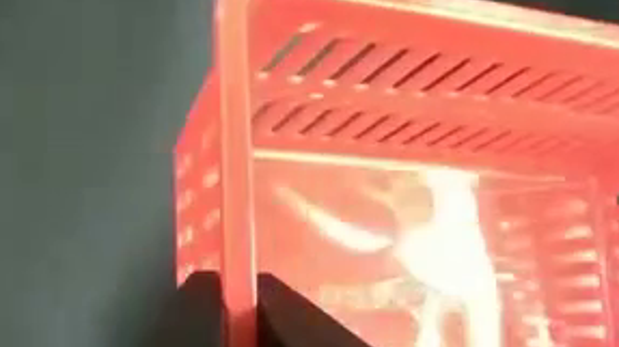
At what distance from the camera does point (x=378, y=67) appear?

Somewhere near 14.5 cm.

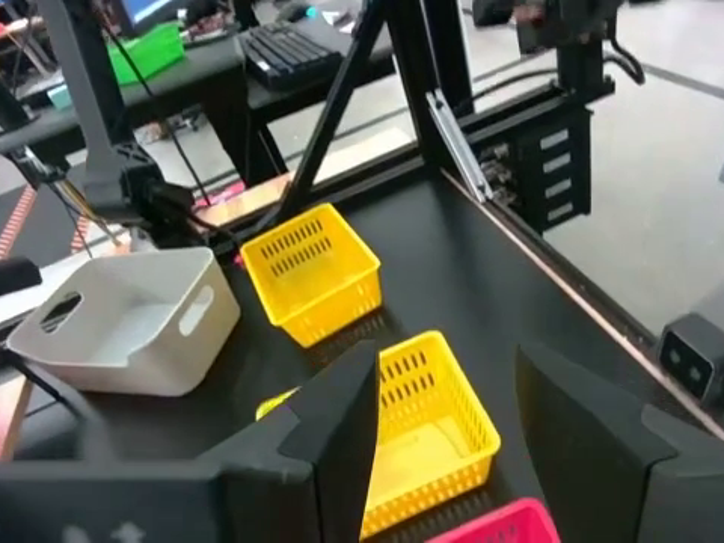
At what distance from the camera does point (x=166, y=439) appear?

Somewhere near 46.0 cm.

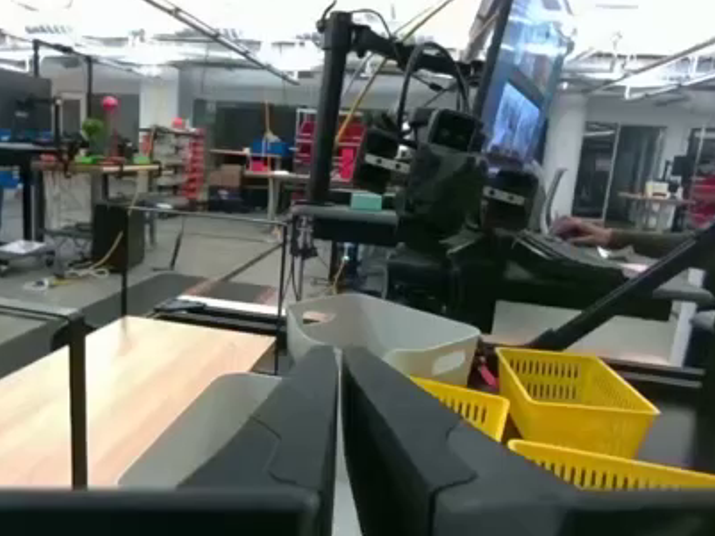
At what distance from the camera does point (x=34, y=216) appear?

Somewhere near 410.6 cm.

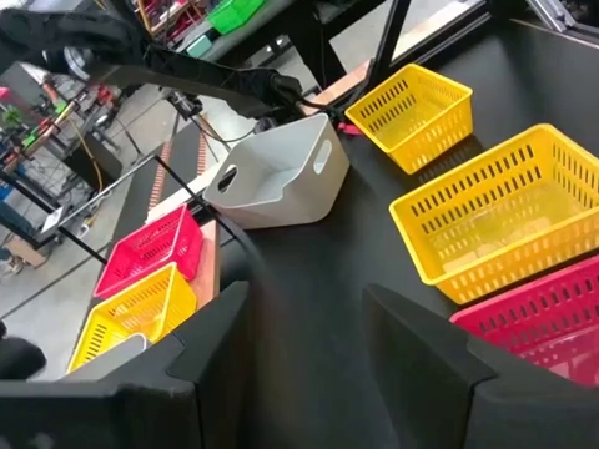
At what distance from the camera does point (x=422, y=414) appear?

Somewhere near 7.4 cm.

